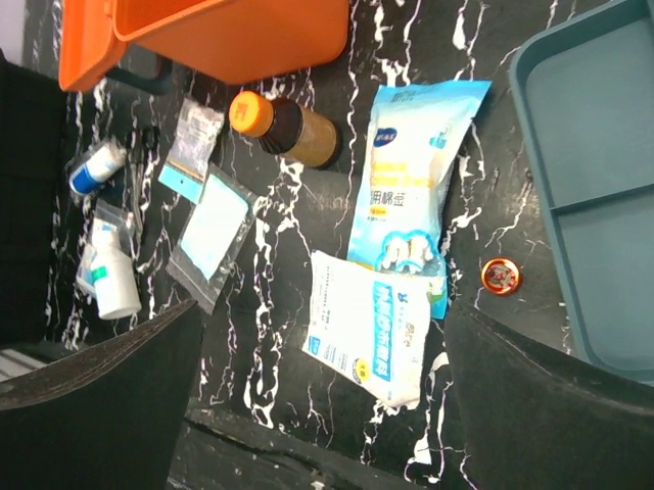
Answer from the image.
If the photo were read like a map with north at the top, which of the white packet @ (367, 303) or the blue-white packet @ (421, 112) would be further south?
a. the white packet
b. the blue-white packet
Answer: a
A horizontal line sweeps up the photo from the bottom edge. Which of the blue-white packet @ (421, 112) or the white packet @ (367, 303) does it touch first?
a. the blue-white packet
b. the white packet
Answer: b
